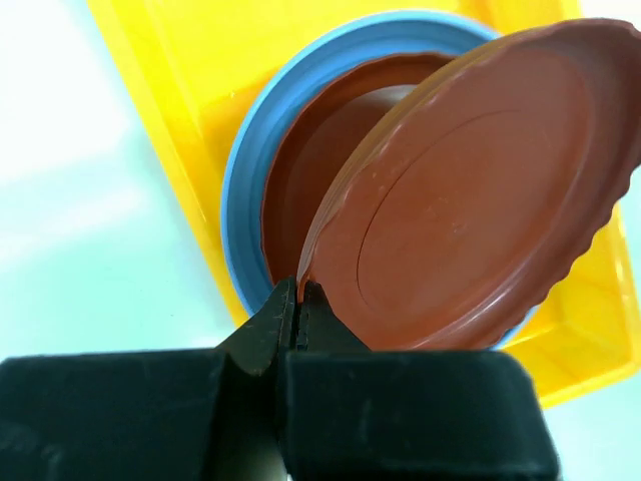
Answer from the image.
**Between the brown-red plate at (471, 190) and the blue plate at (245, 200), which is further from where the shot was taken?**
blue plate

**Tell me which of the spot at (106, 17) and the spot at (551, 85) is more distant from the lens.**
spot at (106, 17)

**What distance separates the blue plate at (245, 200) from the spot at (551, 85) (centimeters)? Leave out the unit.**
13.6

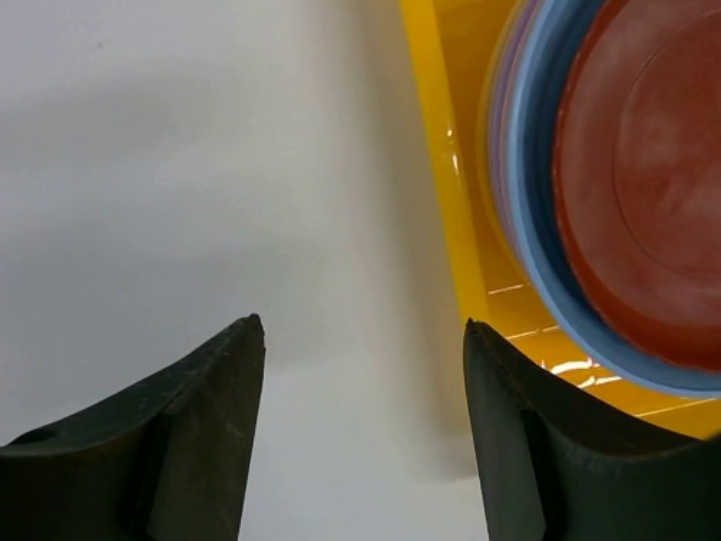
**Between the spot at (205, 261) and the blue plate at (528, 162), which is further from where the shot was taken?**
spot at (205, 261)

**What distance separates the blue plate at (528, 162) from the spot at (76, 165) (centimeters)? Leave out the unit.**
21.1

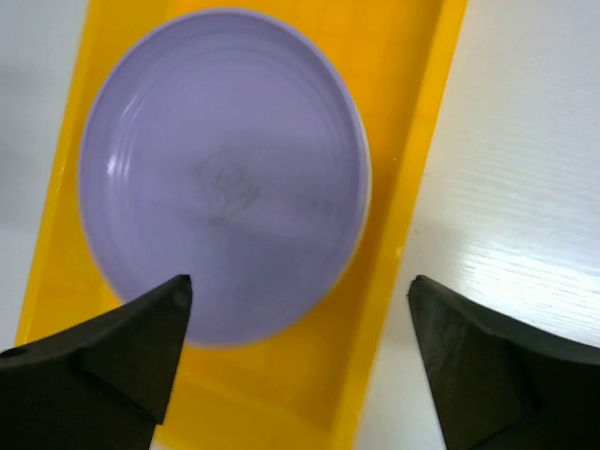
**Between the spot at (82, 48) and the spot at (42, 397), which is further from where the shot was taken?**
spot at (82, 48)

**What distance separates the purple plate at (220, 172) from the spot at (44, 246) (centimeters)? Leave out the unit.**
14.3

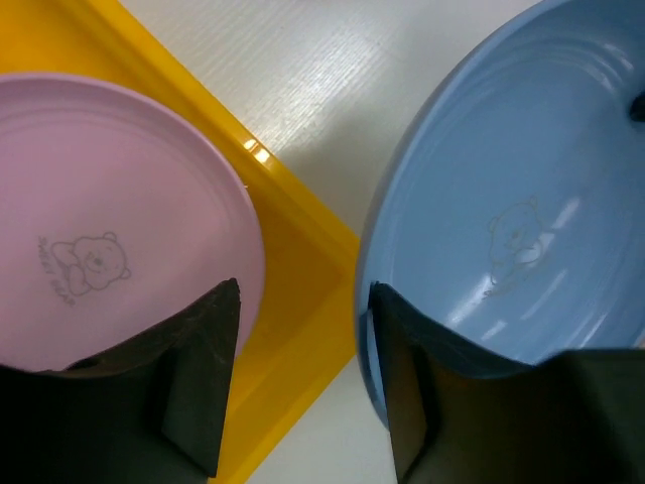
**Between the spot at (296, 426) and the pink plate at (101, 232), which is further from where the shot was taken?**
spot at (296, 426)

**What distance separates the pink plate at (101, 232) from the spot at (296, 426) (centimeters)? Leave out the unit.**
22.2

